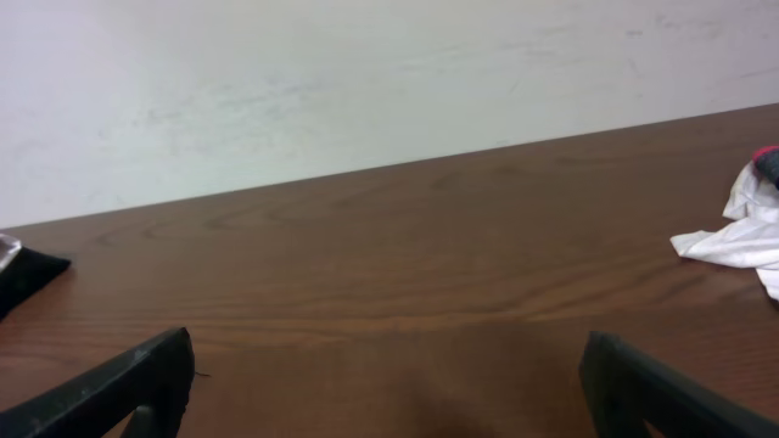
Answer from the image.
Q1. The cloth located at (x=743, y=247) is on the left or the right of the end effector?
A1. Right, judging by the image.

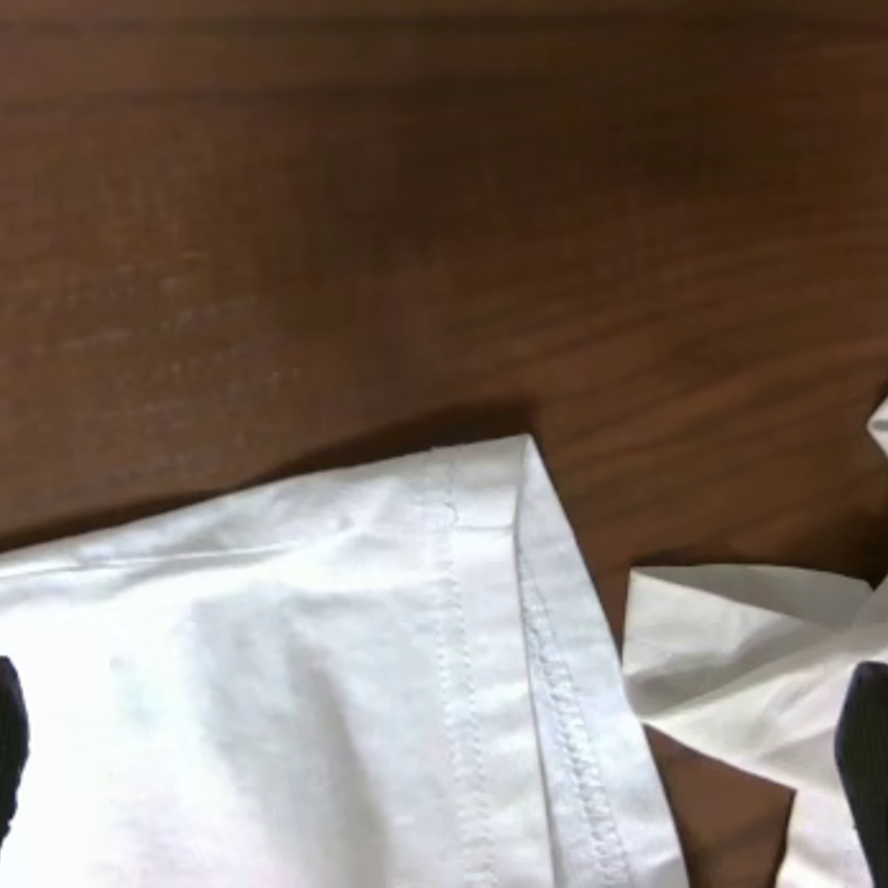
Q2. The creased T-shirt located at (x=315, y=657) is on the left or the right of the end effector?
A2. Left, judging by the image.

